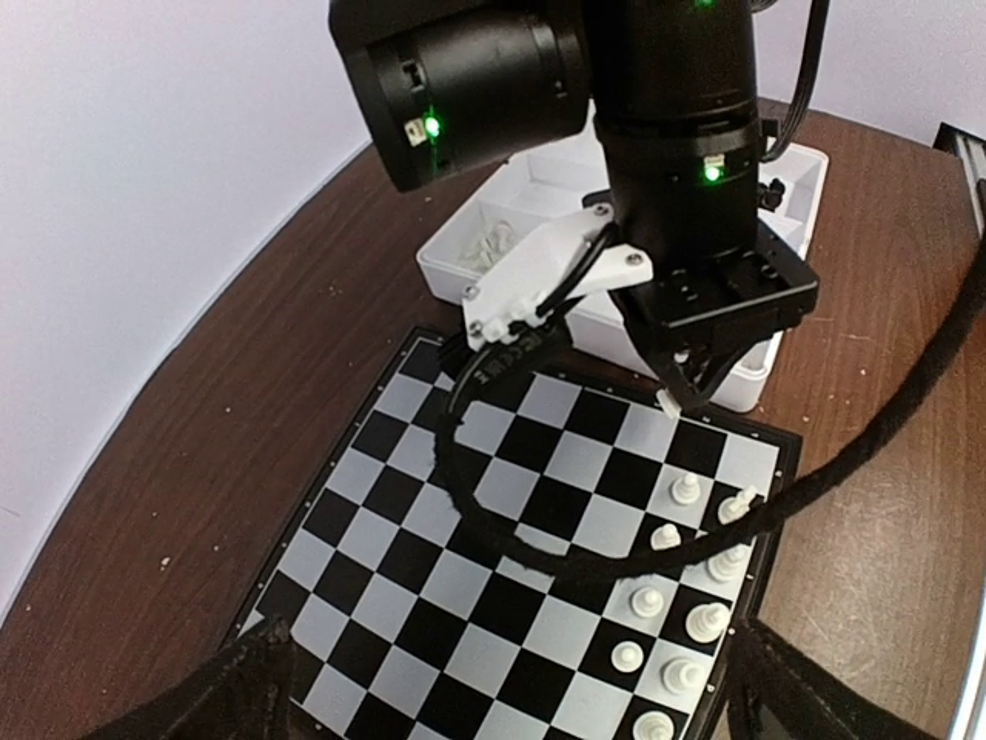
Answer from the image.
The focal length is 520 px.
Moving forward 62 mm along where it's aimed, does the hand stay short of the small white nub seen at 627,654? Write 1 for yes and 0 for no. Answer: 1
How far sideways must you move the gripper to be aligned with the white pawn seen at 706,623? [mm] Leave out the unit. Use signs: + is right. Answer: 99
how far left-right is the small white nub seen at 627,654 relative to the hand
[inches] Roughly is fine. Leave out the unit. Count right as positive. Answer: 2
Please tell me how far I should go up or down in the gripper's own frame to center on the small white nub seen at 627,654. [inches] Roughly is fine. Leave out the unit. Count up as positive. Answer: -5
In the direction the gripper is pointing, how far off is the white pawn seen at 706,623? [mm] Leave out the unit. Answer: 98
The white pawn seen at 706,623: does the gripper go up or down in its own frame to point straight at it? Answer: down
